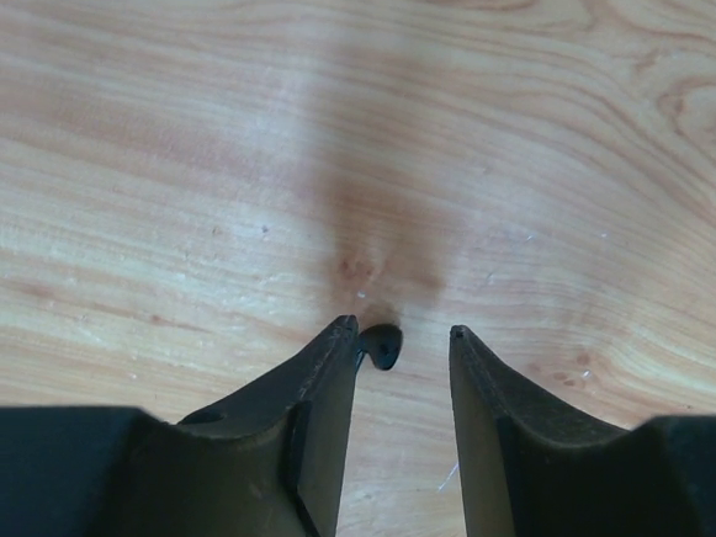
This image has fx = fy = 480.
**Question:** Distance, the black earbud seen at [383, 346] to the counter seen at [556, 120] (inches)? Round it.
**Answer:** 4 in.

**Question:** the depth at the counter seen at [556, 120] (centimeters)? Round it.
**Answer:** 14 cm.

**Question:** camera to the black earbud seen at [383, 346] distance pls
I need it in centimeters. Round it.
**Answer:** 17 cm.

